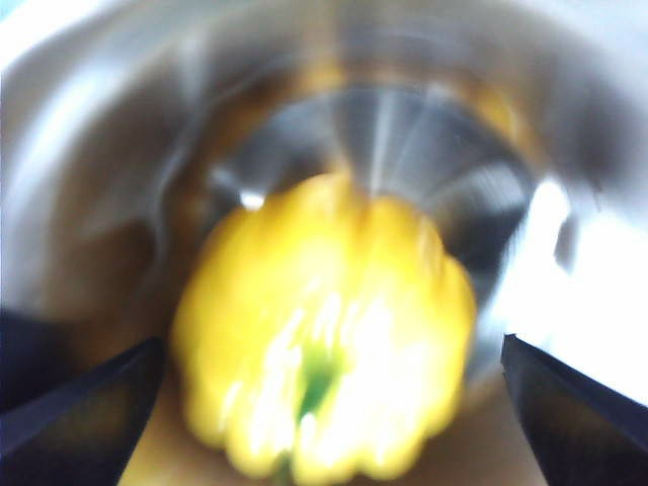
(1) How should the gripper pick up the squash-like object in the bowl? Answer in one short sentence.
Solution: Close the fingers gently on opposite sides of its body and avoid pulling on the stem.
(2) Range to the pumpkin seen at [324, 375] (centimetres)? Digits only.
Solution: 10.5
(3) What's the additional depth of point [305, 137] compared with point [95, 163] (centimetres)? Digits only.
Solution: 4.4
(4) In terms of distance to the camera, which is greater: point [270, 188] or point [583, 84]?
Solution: point [270, 188]
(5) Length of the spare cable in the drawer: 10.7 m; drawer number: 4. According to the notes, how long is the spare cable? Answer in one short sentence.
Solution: The spare cable is 10.7 m long.
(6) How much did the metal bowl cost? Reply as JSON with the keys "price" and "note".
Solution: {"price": null, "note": "The photo can't show what the bowl cost."}
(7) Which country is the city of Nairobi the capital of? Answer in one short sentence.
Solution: Nairobi is the capital of Kenya.
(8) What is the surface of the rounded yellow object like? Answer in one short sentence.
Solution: It has rounded ridges and a scalloped edge, with shiny highlights.
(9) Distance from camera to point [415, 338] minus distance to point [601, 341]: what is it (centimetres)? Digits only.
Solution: -4.9
